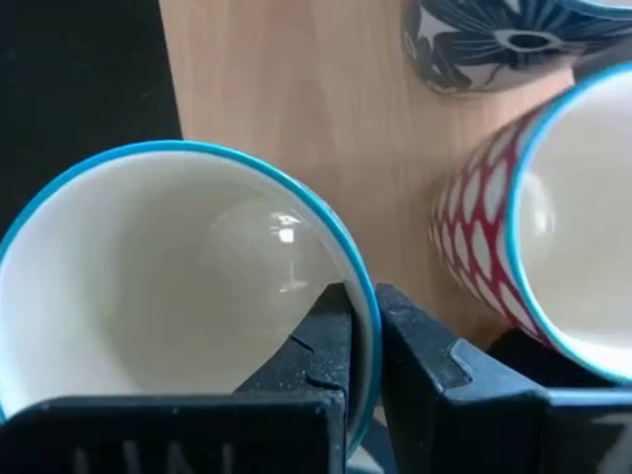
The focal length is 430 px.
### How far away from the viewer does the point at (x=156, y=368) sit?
It's roughly 4.9in from the lens.

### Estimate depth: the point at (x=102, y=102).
Around 10.1in.

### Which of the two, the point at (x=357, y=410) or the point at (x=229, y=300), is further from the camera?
I think the point at (x=229, y=300).

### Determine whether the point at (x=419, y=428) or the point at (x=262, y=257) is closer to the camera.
The closer one is the point at (x=419, y=428).

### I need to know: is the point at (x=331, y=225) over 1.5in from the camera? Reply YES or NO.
YES

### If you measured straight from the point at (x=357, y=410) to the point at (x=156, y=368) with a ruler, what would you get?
Roughly 2.7in.

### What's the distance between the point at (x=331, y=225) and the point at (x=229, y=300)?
It's about 2.3in.

